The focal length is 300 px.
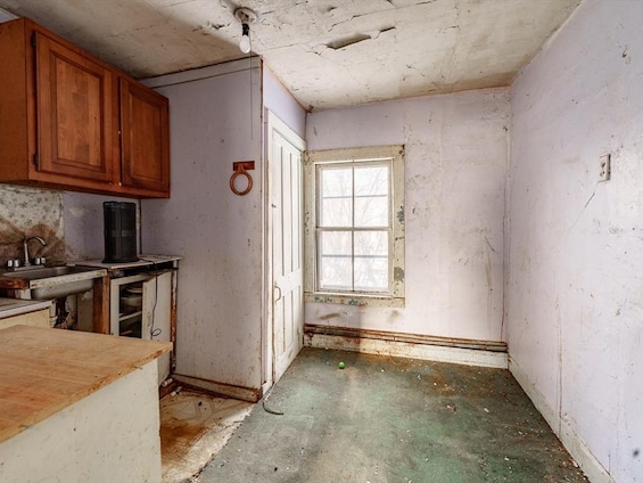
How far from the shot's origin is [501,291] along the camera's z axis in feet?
9.23

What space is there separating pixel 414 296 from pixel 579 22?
2241 mm

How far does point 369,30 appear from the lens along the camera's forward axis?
1961 mm

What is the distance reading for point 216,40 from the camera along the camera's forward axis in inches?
79.5

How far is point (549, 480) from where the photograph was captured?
1.58 m

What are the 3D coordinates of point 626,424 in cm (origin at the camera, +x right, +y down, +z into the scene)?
(134, 80, 136)

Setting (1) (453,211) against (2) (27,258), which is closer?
(2) (27,258)

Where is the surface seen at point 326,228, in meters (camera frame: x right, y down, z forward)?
(0.05, -0.14, 3.22)

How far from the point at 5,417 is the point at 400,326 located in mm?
2862

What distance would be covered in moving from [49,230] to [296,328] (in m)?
2.10

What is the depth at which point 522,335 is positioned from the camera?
2447mm

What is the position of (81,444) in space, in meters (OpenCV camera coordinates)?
(-0.62, 0.52, 0.77)

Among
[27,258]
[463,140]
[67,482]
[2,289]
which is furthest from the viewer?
[463,140]

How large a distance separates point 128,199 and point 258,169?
1.21 metres

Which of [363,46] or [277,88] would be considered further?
[277,88]

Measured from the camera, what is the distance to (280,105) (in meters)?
2.57

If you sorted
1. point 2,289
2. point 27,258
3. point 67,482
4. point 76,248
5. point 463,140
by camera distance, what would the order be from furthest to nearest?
1. point 463,140
2. point 76,248
3. point 27,258
4. point 2,289
5. point 67,482

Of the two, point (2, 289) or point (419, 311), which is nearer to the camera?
point (2, 289)

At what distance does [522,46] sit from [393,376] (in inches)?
106

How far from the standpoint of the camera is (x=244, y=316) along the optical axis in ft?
7.52

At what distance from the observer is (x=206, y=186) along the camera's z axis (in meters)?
2.37

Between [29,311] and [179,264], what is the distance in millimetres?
1053

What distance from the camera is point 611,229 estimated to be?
148 cm
